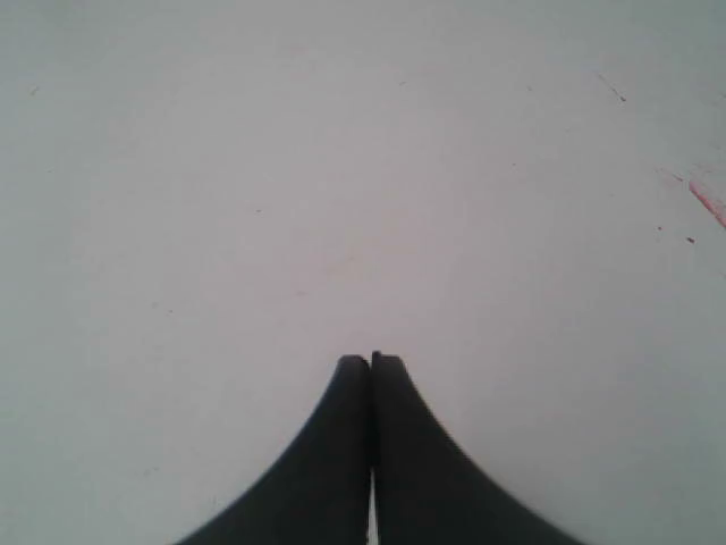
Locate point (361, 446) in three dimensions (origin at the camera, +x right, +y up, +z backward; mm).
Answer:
(0, -29, -83)

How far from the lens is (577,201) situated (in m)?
0.304

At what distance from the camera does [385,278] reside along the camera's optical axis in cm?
27.1

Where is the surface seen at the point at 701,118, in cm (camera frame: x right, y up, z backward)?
(21.3, 8.0, -35.3)

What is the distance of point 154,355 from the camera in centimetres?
24.5

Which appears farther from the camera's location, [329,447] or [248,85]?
[248,85]

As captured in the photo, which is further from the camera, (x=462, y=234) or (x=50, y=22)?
(x=50, y=22)

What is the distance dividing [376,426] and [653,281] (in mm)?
220

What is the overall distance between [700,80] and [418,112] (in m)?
0.196

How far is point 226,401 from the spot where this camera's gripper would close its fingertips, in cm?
12.6

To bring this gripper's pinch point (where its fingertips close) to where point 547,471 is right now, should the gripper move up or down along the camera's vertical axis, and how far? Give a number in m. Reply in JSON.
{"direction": "down", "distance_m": 0.049}

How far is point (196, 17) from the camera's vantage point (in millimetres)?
485

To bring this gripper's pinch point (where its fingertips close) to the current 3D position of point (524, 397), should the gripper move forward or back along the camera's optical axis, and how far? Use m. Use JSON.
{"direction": "forward", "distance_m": 0.105}

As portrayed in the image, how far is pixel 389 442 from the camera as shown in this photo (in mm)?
83

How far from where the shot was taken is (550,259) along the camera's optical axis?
27.6 cm

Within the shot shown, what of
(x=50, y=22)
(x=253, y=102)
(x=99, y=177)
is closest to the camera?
(x=99, y=177)

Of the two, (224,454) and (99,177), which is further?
(99,177)

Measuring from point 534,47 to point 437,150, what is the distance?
0.151 m

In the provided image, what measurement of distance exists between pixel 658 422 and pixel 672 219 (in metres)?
0.121

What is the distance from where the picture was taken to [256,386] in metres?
0.233

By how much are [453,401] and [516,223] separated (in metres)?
0.112

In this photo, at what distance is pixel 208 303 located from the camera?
0.264 meters

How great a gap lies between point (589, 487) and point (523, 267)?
0.105 metres

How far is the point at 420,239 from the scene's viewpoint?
0.949ft

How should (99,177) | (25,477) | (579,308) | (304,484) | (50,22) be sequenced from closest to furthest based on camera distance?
(304,484), (25,477), (579,308), (99,177), (50,22)

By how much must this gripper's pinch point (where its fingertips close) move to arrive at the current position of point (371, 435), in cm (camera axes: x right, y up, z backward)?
(0.0, 0.2, 3.0)

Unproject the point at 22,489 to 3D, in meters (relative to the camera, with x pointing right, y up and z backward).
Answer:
(-0.124, -0.089, -0.207)
